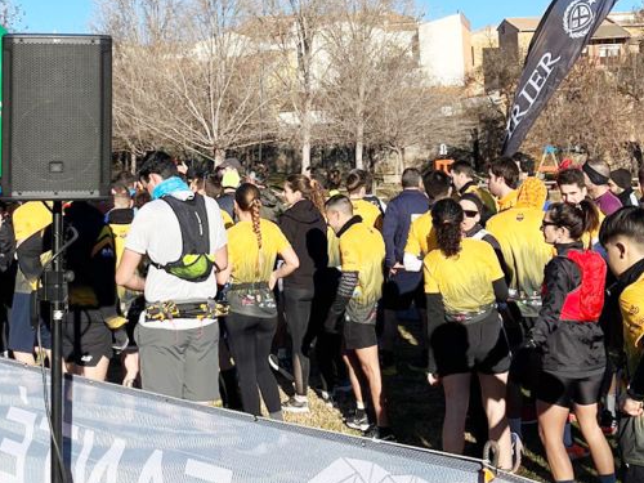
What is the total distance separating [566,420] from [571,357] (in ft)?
1.48

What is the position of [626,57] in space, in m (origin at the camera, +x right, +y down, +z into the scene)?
(13.20, -8.02, 42.55)

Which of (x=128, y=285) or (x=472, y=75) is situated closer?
(x=128, y=285)

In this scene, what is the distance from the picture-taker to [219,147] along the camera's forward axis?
38.5 m

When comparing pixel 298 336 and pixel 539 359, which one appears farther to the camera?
pixel 298 336

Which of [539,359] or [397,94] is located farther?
[397,94]

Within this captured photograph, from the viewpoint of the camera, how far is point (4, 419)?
5.06 meters

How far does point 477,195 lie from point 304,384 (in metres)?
2.02

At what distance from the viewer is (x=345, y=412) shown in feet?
24.9

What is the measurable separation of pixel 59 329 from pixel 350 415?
358cm

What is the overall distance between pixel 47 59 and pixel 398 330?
6794 millimetres

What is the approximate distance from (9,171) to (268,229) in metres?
2.48

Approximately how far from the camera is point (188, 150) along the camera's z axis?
39483 mm

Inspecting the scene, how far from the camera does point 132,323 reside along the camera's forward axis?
8079mm

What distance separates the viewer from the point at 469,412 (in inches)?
268

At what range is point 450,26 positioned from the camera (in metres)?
63.6

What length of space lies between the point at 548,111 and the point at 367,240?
31.8 m

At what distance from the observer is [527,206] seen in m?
6.47

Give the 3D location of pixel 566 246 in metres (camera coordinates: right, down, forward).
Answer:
(1.40, 0.03, 5.64)

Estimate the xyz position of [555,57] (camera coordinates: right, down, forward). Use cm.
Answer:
(213, -168, 888)

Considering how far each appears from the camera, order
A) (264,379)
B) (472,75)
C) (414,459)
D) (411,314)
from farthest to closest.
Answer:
(472,75), (411,314), (264,379), (414,459)

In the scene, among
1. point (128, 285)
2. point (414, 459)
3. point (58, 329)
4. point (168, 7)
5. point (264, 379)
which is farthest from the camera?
point (168, 7)

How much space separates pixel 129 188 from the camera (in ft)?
29.7
